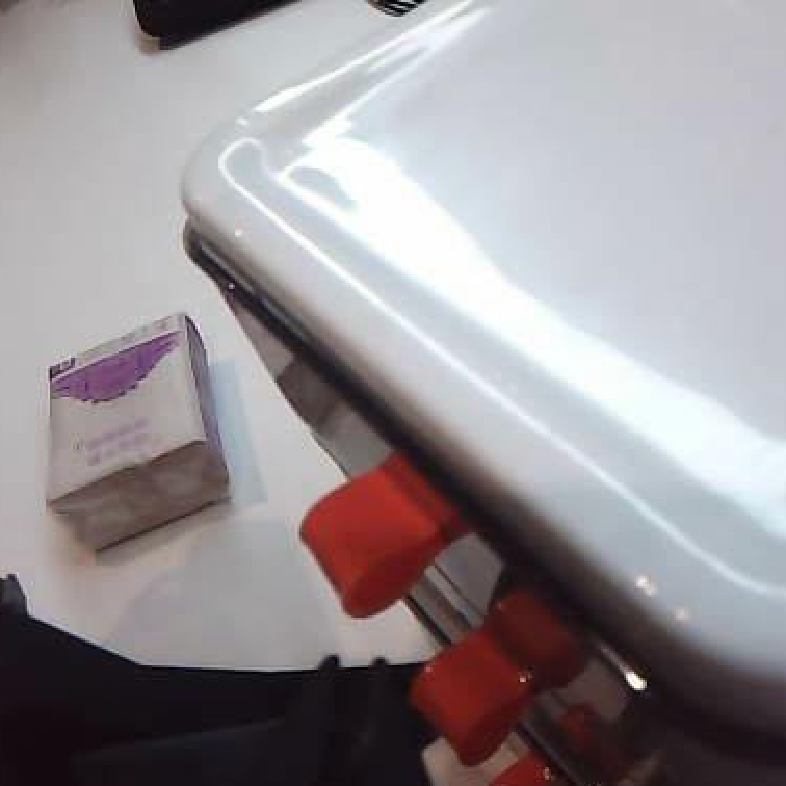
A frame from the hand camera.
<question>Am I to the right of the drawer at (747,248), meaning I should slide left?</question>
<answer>nope</answer>
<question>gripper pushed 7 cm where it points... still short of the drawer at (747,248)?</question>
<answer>nope</answer>
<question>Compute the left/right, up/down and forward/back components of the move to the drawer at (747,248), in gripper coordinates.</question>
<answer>right 4.1 cm, up 3.5 cm, forward 3.2 cm</answer>
